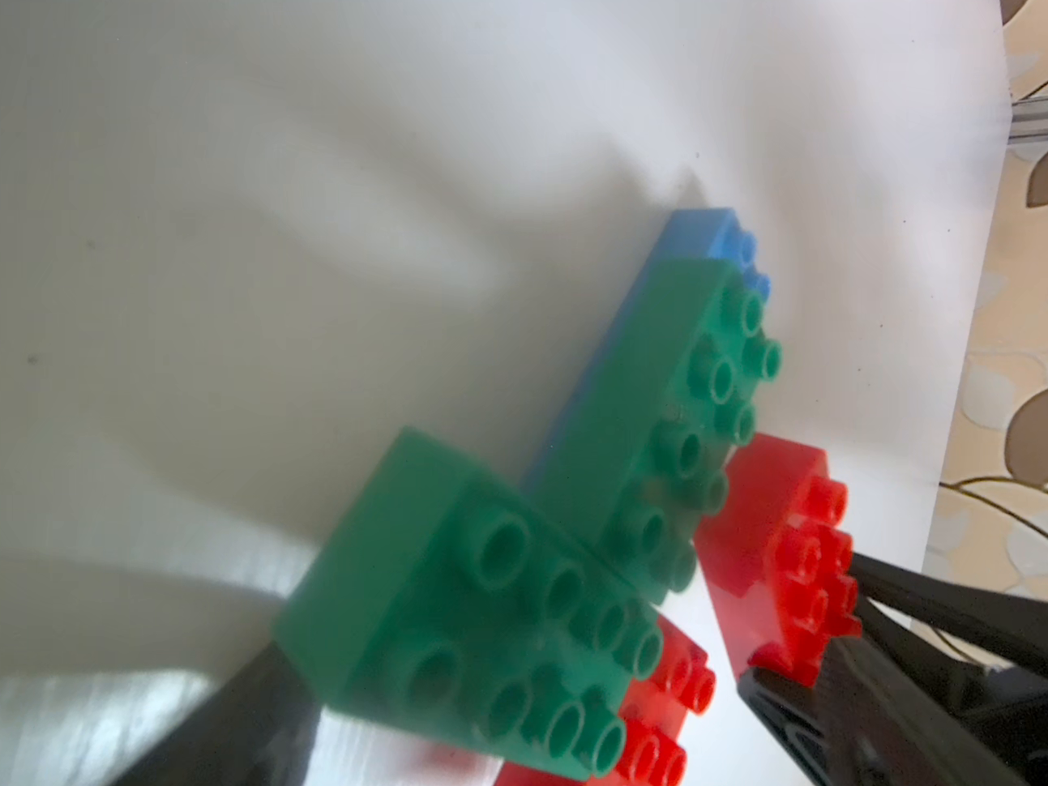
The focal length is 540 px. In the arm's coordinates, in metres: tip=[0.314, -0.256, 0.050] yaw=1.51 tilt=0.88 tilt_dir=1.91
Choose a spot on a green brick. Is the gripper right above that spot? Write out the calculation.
Green brick: pixel (655, 428)
Where the gripper would land: (570, 663)
Offset right in the image ≈ 0.024 m
Offset up in the image ≈ 0.035 m
Image right, in the arm's axes = (cos(yaw), sin(yaw)) = (cos(1.51), sin(1.51)) = (0.061, 0.998)
Image up, in the arm's axes = (-sin(yaw), cos(yaw)) = (-0.998, 0.061)
Move = offset right × image right + offset up × image up = 0.024 × (0.061, 0.998) + 0.035 × (-0.998, 0.061) = (-0.033, 0.026) m
Goal = tip + move = (0.314, -0.256) + (-0.033, 0.026) = (0.281, -0.230) m
Distance to move = √((-0.033)² + 0.026²) = 0.042 m
Lined up (within 0.02 m)? 0.042 ≥ 0.02, so no
